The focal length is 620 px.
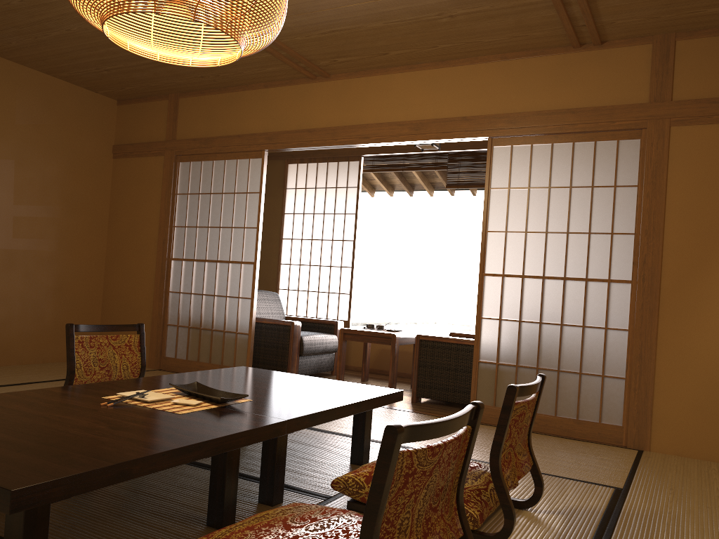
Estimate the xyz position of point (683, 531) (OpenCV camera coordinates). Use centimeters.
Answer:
(123, 95, 236)

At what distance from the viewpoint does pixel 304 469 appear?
2.83 metres

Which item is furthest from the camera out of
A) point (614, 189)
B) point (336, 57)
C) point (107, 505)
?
point (336, 57)

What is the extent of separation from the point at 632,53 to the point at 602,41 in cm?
20

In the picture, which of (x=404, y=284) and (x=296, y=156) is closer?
(x=296, y=156)

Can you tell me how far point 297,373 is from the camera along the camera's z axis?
17.8ft

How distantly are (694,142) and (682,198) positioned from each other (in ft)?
1.10

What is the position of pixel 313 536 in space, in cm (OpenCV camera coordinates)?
(-12, 68, 165)

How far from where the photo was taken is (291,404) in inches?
96.8

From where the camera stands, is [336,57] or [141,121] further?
[141,121]

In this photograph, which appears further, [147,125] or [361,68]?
[147,125]

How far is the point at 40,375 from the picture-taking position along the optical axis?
482cm

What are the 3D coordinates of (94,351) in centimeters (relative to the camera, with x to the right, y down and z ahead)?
(-145, 38, 341)

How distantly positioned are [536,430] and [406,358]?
2.36 m

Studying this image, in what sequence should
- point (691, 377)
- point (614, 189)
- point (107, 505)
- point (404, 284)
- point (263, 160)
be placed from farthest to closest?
point (404, 284) > point (263, 160) > point (614, 189) > point (691, 377) > point (107, 505)

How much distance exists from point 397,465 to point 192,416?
1011mm

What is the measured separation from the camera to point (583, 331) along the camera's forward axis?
3915mm

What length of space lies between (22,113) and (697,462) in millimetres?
5550

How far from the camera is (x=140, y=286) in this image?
575 cm

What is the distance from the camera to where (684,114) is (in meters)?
3.67

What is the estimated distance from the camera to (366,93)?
4711mm

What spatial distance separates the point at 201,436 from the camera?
6.10ft

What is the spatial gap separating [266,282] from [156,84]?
8.35 feet
